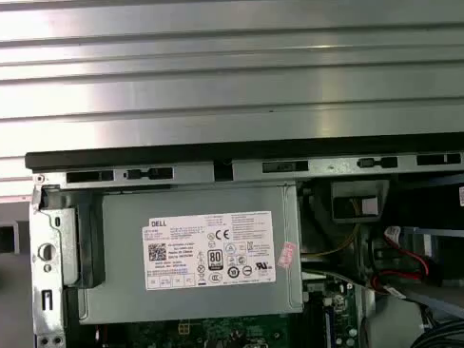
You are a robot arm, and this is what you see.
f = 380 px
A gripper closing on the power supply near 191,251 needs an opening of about 8 cm.
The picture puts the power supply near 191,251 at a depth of 22 cm.
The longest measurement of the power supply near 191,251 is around 11 cm.
